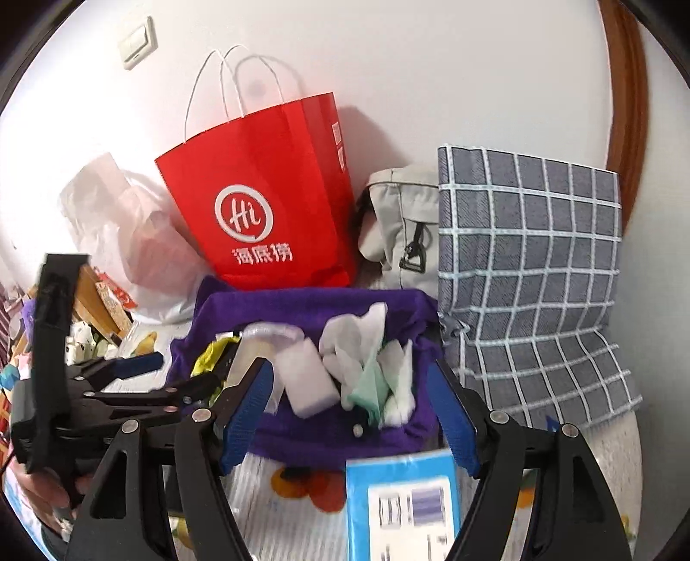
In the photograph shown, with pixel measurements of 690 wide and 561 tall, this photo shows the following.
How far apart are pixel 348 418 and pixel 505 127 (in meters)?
0.443

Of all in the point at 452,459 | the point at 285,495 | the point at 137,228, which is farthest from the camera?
the point at 137,228

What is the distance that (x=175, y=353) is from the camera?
0.314 metres

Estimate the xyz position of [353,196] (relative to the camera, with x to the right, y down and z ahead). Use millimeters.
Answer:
(4, -146, 381)

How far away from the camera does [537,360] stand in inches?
9.71

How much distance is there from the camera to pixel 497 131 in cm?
29.4

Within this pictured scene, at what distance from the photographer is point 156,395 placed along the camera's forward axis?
0.122m

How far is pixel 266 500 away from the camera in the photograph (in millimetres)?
207

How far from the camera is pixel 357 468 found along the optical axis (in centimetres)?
17.8

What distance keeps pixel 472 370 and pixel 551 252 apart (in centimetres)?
15.6

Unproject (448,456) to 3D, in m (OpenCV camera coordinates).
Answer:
(0.077, 0.129, 0.171)

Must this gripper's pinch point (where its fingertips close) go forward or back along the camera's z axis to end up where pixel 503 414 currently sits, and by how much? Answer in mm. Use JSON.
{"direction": "back", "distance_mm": 59}

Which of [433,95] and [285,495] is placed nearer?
[285,495]

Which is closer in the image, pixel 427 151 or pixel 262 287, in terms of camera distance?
pixel 427 151

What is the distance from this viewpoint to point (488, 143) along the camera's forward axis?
0.310 m

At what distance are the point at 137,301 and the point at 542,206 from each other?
22.65 inches

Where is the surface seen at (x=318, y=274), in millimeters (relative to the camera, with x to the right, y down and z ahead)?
(-45, -26, 362)

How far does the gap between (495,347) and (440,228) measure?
150 mm

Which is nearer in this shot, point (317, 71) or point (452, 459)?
point (452, 459)

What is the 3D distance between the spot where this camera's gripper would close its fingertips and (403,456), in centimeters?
11.4

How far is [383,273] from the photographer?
390 millimetres

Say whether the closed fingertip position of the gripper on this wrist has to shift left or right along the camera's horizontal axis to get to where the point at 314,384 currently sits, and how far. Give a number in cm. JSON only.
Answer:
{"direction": "left", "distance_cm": 4.0}

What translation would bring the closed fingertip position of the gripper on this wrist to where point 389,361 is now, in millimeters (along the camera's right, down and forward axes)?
(38, 33, 134)

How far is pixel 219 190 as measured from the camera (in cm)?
28.2

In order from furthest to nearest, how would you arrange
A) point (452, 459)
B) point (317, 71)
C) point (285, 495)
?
1. point (317, 71)
2. point (285, 495)
3. point (452, 459)

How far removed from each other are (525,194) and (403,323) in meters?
0.201

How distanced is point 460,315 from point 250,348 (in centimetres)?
25.0
